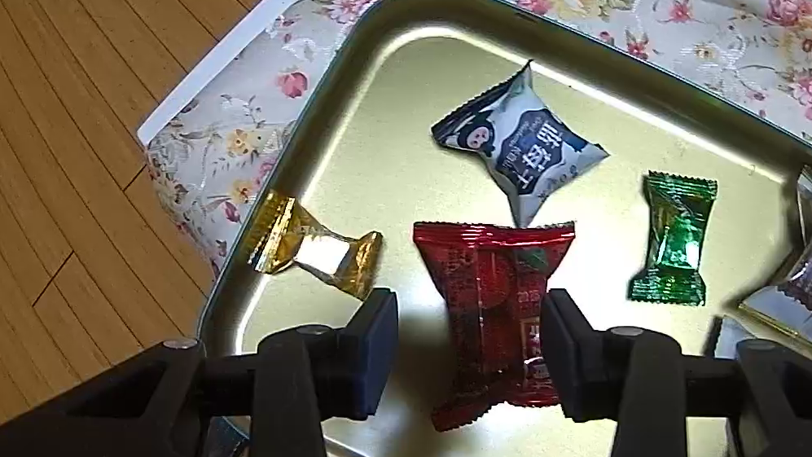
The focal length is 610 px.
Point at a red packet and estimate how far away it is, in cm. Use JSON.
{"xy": [493, 306], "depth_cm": 22.1}
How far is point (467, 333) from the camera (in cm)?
21.8
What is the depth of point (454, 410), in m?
0.217
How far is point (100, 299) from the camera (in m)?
0.566
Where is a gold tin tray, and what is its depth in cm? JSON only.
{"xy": [627, 74], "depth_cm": 26.2}
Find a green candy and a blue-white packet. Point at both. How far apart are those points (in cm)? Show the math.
Green candy: pixel (675, 242), depth ≈ 24.6 cm
Blue-white packet: pixel (521, 142), depth ≈ 24.5 cm
Offset across the image ≈ 7.8 cm
Depth offset = 24.6 − 24.5 = 0.1 cm
Distance = √(offset across the image² + depth offset²) = √(7.8² + 0.1²) = 7.8 cm
